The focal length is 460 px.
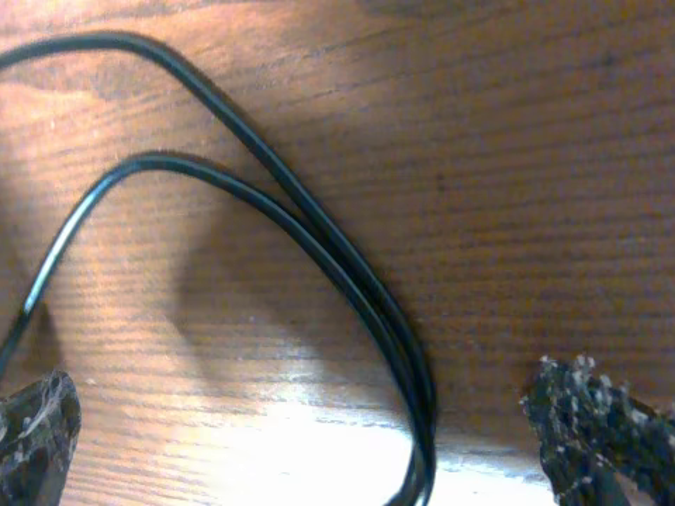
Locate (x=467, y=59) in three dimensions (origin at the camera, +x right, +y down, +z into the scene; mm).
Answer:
(28, -42, 101)

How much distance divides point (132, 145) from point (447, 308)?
0.096 m

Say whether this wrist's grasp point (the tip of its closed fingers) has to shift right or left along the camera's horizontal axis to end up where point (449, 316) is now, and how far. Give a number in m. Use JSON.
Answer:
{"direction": "right", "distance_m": 0.034}

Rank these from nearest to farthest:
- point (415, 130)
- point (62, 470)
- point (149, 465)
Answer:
point (62, 470)
point (415, 130)
point (149, 465)

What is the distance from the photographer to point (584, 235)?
0.097m

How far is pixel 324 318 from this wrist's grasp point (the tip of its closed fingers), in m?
0.026

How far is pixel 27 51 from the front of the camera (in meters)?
0.135

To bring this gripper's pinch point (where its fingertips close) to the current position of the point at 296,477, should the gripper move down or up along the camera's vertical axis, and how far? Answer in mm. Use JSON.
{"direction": "down", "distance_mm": 23}

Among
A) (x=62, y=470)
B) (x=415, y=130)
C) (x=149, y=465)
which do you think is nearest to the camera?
(x=62, y=470)

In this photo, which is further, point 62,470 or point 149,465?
point 149,465

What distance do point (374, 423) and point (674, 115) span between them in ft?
0.290

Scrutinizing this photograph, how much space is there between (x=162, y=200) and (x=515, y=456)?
107mm

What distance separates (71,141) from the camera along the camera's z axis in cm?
13.2

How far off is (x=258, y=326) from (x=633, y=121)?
3.67 inches

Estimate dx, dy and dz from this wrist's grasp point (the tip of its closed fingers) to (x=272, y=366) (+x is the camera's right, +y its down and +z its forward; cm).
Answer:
(-0.8, -0.5, 2.2)

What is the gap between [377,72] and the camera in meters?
0.106

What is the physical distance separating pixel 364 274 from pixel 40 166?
0.109 m

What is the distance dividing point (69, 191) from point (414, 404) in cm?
11.6

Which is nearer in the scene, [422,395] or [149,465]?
[422,395]

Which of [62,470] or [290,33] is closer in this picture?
[62,470]

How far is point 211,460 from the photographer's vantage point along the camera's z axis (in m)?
0.124

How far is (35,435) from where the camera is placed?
0.075 metres

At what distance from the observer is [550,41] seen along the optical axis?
3.79 inches

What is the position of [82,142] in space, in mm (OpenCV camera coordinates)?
(-77, -33, 130)

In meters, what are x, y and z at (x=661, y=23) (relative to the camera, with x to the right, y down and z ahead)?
(0.061, -0.044, 0.091)

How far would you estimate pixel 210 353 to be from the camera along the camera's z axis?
122 millimetres

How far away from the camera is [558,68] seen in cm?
9.6
